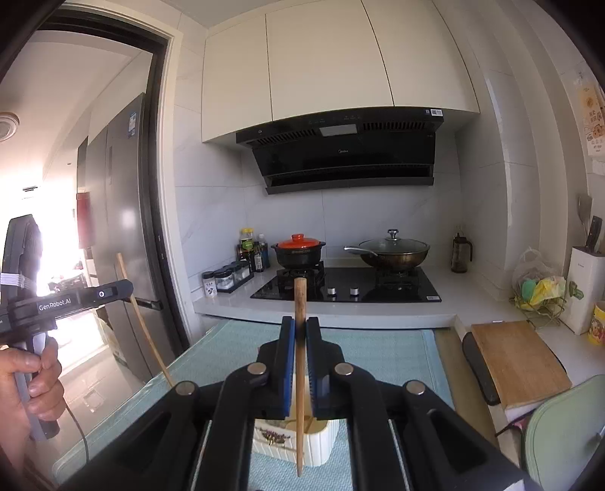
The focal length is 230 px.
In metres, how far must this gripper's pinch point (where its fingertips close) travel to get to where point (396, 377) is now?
0.500

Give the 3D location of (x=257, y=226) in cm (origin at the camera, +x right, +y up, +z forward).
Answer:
(-24.7, 21.0, 137.4)

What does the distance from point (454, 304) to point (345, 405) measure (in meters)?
0.804

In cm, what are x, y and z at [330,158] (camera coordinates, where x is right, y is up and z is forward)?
(14.7, 48.5, 101.1)

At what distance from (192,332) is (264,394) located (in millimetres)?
994

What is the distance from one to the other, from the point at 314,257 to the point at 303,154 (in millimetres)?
492

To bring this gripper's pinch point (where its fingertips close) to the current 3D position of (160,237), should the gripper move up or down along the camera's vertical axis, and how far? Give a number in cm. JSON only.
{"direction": "up", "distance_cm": 13.5}

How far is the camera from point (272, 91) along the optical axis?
0.788m

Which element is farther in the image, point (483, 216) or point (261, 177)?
point (261, 177)

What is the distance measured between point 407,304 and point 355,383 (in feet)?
2.516

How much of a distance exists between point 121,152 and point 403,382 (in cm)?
146.4

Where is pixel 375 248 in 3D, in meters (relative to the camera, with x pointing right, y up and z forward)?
(0.294, 0.050, 0.858)

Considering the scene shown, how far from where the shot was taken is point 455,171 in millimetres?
958

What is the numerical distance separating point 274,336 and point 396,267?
0.516 meters

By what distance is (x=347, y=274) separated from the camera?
1.103 meters

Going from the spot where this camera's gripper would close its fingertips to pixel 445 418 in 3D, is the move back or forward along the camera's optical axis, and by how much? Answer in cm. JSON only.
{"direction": "back", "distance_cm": 7.9}

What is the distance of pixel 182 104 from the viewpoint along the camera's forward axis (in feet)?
2.544

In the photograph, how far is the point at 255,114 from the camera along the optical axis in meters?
0.837

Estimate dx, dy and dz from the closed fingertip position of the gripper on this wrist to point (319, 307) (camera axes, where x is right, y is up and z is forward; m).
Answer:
(0.070, -0.123, 0.675)

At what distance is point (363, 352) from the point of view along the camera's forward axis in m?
0.609

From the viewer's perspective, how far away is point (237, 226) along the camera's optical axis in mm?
1284

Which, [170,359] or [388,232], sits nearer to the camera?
[388,232]

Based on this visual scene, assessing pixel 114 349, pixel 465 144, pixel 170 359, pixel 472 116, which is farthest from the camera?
pixel 114 349

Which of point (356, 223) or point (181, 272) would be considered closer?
point (181, 272)

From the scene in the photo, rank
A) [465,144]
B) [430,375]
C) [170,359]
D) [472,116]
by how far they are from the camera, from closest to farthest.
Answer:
[430,375], [472,116], [465,144], [170,359]

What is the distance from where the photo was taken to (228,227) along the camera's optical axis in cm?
120.0

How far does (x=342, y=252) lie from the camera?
4.162 ft
